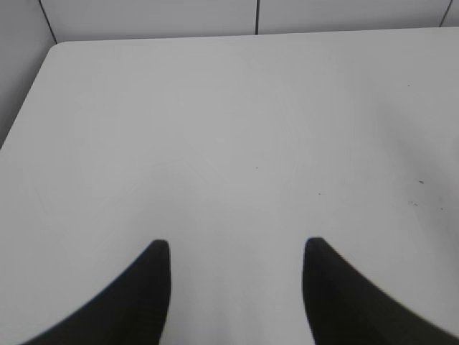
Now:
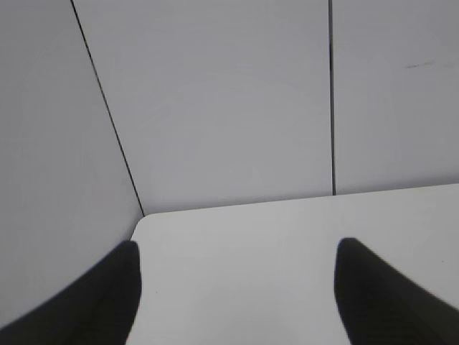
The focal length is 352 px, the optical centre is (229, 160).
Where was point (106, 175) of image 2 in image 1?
out of view
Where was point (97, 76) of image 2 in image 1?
out of view
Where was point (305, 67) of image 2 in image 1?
out of view
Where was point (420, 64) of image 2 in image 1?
out of view
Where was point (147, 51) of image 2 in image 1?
out of view
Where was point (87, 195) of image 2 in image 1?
out of view
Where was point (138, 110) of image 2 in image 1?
out of view
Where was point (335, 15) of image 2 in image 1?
out of view
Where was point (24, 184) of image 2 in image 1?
out of view
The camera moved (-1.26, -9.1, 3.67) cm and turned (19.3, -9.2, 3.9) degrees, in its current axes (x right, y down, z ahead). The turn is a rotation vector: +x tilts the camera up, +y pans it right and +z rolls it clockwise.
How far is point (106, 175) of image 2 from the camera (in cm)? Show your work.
Match in image 1: out of view, so can't triangulate
Depth by eye: about 59.1 cm
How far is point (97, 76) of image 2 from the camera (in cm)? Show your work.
Match in image 1: out of view, so can't triangulate
Depth by eye: about 57.7 cm
